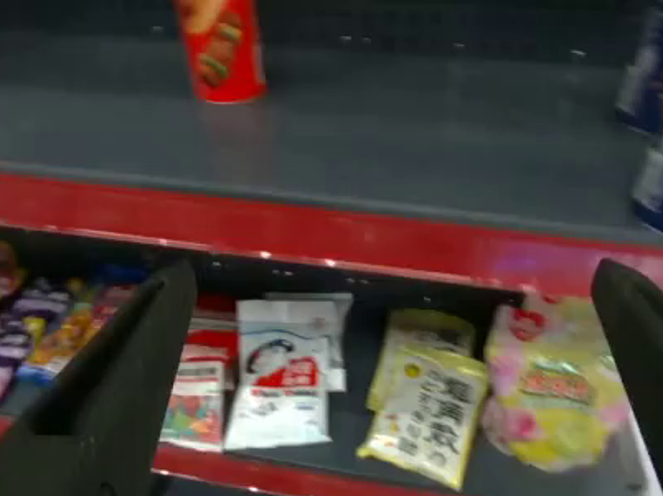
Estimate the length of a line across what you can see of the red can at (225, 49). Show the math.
Actual size ≈ 6.2 cm
Opposite edges: (188, 53), (259, 46)
Apparent size = √((259 − 188)² + (53 − 46)²) = 71 px
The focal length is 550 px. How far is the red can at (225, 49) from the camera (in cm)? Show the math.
Distance = focal length × actual size / apparent size = 550 × 6.2 / 71 = 48.0 cm
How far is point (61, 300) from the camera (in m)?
0.90
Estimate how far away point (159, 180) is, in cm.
40.1
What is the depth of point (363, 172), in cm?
41.4
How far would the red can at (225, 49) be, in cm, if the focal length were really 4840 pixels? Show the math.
Distance = focal length × actual size / apparent size = 4840 × 6.2 / 71 = 422.6 cm
